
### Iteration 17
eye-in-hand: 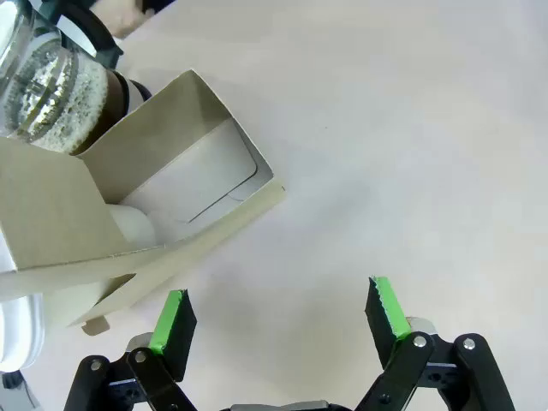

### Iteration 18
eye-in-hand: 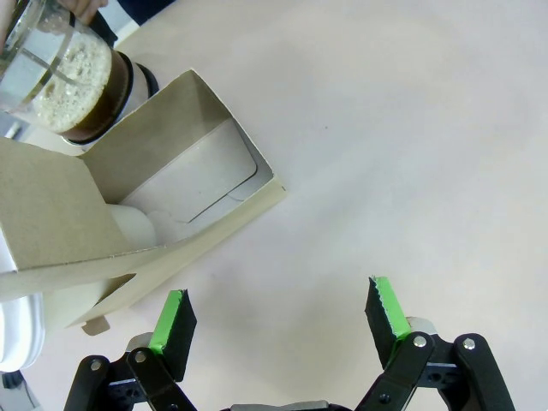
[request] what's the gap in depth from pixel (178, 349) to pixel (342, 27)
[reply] 5.6 inches
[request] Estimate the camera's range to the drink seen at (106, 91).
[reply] 7.9 inches
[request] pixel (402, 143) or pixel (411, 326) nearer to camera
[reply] pixel (411, 326)
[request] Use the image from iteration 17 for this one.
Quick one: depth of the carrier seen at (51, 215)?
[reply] 4.6 inches
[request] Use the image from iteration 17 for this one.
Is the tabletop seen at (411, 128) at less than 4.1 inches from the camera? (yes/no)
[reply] no
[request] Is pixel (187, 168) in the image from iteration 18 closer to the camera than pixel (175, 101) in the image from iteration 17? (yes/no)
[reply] no
